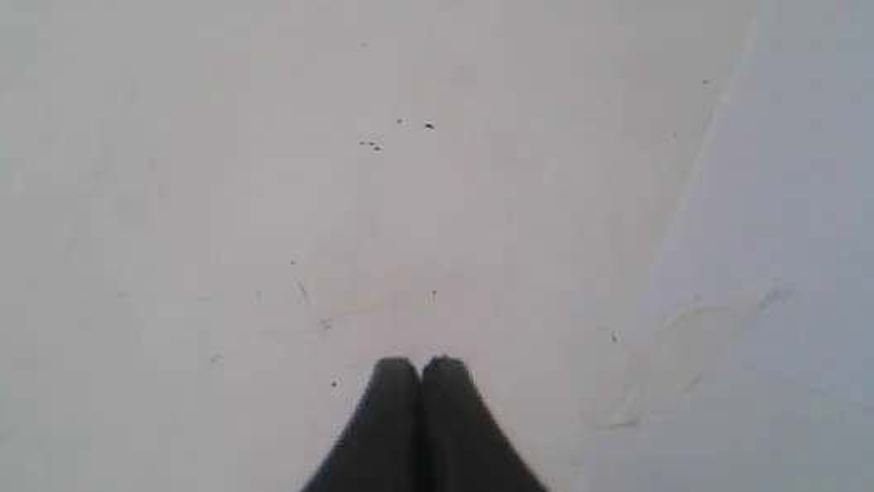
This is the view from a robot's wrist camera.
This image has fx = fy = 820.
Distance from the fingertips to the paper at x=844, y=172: 22.6 cm.
